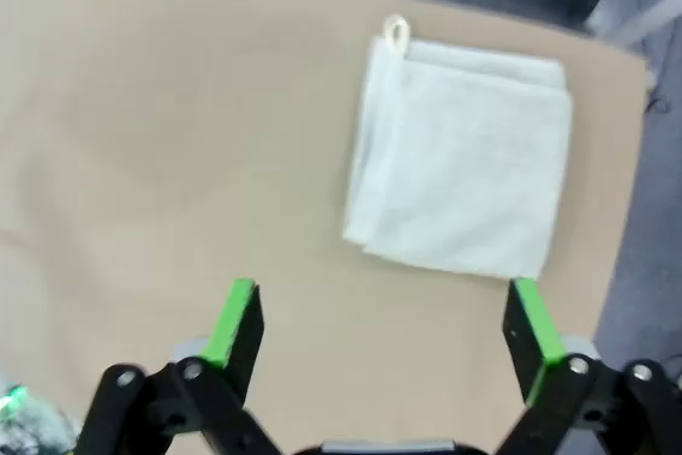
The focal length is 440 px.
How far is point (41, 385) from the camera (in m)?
0.461
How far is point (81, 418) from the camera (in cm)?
45.5
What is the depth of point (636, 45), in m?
1.176
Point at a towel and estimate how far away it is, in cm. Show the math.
Pixel: (458, 169)
Endpoints: (439, 269), (478, 49)
Apparent size = sqrt((478 - 439)**2 + (269 - 49)**2) = 223 px
True size ~ 19.9 cm
Depth = focal length * true size / apparent size = 440 * 19.9 / 223 = 39.3 cm
